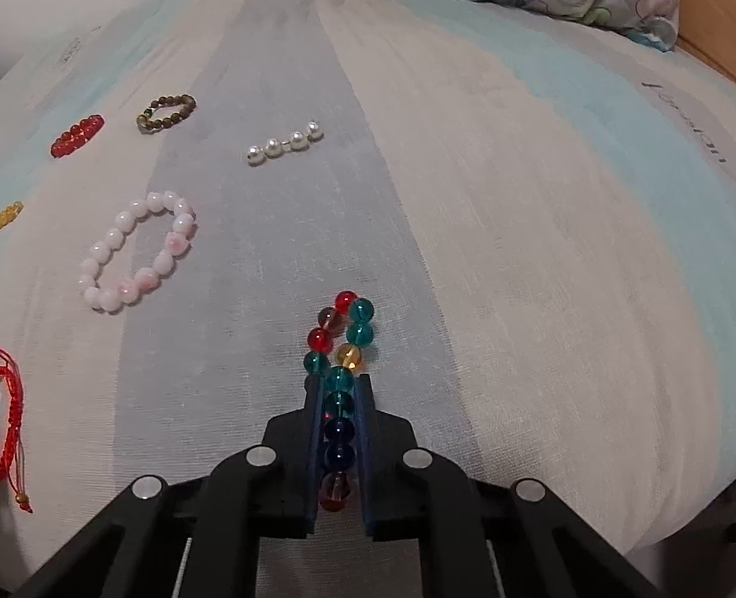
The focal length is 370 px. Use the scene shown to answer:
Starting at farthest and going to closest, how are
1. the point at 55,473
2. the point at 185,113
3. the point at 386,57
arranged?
the point at 386,57 → the point at 185,113 → the point at 55,473

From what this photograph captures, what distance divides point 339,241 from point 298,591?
0.491ft

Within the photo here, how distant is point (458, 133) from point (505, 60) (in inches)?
6.83

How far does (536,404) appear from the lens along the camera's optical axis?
0.13 m

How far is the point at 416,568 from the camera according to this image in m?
0.10

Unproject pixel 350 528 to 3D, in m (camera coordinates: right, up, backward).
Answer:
(-0.005, -0.079, -0.109)

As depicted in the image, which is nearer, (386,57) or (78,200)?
(78,200)

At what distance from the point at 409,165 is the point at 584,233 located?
105 millimetres

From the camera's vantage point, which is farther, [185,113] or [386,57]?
[386,57]

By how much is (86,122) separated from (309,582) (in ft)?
1.46

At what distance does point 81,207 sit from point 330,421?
238mm

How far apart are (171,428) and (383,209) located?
0.14 m

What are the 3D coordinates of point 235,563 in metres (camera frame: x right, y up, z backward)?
(-0.020, -0.041, -0.043)

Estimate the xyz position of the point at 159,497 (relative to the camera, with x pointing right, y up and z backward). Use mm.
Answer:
(-40, -39, -55)

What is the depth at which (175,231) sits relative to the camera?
170mm

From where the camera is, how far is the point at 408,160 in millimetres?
200

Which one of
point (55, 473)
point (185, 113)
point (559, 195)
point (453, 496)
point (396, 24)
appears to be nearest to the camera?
point (453, 496)

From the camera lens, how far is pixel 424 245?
168 millimetres

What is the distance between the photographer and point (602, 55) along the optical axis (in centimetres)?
33.7

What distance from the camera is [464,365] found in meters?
0.14

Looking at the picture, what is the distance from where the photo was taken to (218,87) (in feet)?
0.92

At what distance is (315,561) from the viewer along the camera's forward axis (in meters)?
0.10

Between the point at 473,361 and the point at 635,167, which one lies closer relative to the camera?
the point at 473,361
